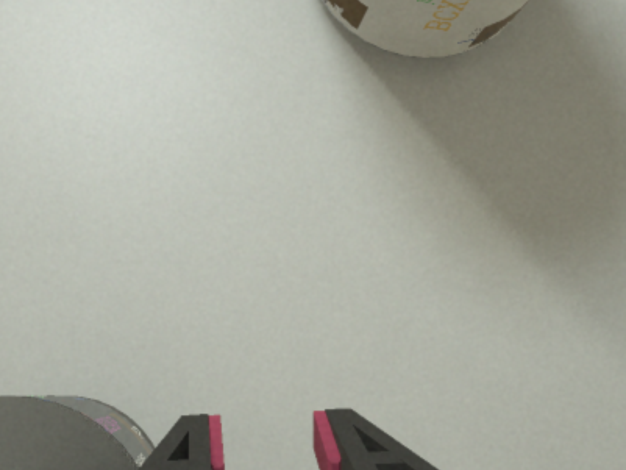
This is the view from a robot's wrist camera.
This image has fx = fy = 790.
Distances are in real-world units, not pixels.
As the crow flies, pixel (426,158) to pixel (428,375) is 0.060 m.
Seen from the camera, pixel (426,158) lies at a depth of 0.227 m.
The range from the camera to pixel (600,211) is 0.232 m.
